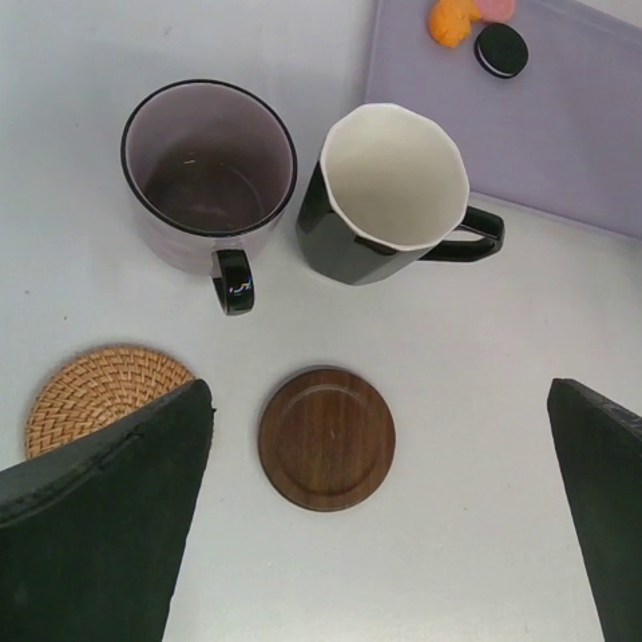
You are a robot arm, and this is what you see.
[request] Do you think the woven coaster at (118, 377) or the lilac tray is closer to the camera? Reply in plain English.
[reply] Closer: the woven coaster
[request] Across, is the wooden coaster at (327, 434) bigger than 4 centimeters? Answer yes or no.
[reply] yes
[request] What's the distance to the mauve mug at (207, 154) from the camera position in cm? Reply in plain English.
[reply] The depth is 36.5 centimeters.
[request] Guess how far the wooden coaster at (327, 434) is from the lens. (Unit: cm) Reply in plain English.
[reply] It's 36.9 centimeters away.
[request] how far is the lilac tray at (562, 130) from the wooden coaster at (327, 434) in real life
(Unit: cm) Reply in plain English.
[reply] ~32.8 centimeters
